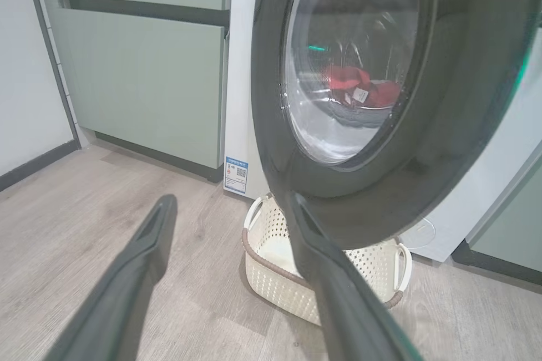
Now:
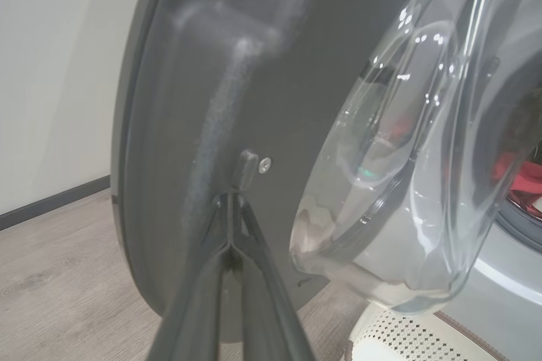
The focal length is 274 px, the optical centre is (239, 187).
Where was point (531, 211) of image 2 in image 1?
[350, 102]
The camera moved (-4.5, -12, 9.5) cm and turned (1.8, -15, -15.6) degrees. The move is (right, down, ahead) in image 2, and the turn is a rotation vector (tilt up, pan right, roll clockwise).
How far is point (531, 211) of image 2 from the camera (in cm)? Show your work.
Match in image 1: (350, 102)
Lens distortion: too large to triangulate
Depth by eye ≈ 43.7 cm
